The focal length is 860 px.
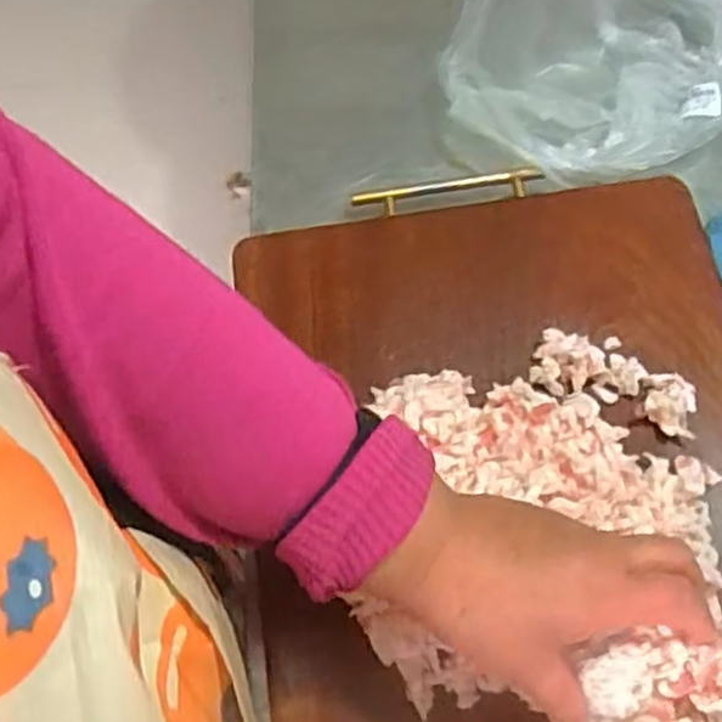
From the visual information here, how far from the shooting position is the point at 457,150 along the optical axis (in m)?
0.659

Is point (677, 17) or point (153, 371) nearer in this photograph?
point (153, 371)

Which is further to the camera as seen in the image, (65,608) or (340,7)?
(340,7)

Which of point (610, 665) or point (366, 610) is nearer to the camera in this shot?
point (610, 665)

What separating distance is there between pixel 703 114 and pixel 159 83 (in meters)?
1.868

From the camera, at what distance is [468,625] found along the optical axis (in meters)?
0.378

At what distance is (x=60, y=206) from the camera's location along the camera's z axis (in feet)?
0.976

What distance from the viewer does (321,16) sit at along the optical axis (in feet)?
3.802

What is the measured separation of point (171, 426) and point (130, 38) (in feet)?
7.191

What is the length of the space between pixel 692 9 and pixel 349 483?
1.706 ft

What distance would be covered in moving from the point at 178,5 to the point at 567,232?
1.871 metres

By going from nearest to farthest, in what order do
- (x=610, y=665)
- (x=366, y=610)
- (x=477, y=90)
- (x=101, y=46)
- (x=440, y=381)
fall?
(x=610, y=665)
(x=366, y=610)
(x=440, y=381)
(x=477, y=90)
(x=101, y=46)

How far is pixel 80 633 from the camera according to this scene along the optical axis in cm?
20.5

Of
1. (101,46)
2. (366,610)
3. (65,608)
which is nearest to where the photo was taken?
(65,608)

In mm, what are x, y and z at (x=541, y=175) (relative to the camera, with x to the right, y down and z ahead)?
(134, -137, 629)

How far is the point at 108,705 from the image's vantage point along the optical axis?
20.7cm

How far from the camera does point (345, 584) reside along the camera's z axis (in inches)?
13.96

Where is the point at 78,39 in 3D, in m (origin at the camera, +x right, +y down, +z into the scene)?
(-0.710, -0.810, 2.207)

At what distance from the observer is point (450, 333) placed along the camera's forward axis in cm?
57.3

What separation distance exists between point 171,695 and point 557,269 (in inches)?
15.01

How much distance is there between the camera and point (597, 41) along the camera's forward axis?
0.688 metres

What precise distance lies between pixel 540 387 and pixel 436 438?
0.270 feet

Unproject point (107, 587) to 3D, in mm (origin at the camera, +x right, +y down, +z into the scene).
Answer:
(-65, 58, 224)
